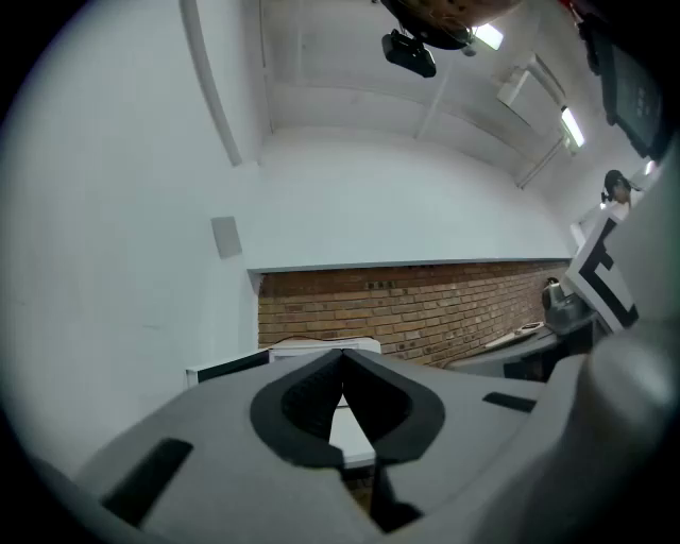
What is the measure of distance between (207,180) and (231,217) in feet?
0.878

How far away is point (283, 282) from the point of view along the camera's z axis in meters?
1.018

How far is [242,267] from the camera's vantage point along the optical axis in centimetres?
84.5

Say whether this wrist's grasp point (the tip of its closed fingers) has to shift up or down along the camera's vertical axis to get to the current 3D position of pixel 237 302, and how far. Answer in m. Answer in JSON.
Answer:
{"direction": "down", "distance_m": 0.106}

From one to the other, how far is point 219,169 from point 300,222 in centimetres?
63.0

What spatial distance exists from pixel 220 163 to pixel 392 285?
1.391 m

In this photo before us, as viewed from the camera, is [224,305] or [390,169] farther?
[390,169]

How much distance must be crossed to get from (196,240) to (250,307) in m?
0.472

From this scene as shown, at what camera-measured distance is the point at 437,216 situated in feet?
3.471

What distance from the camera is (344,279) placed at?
41.41 inches

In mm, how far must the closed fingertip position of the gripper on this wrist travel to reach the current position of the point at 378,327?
940

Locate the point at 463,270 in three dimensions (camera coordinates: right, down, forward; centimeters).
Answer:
(104.5, -1.3, 113.9)

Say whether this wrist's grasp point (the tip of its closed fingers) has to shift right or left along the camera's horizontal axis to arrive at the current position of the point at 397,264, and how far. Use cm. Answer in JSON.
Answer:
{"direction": "right", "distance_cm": 37.1}

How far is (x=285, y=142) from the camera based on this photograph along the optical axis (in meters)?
1.240

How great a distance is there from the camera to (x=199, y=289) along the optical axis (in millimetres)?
632

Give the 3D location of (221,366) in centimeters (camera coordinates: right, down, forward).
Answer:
(-27.7, 22.4, 29.8)

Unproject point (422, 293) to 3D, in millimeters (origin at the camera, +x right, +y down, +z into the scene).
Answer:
(595, 155, 1056)

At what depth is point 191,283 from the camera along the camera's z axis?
58.5 centimetres

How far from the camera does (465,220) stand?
3.544 feet

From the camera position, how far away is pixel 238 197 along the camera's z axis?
0.945 meters

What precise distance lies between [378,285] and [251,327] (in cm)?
84.2

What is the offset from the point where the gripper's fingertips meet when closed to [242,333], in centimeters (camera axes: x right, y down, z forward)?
(-51.6, 27.3, 64.1)

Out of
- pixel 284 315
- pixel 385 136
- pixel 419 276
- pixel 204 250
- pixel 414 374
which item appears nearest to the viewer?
pixel 414 374

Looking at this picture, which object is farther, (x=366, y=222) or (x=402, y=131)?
(x=402, y=131)

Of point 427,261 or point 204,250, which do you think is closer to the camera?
point 204,250

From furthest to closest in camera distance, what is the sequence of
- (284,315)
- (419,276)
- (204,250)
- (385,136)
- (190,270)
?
(385,136) > (419,276) > (284,315) > (204,250) > (190,270)

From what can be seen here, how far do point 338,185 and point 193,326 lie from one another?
1.207 meters
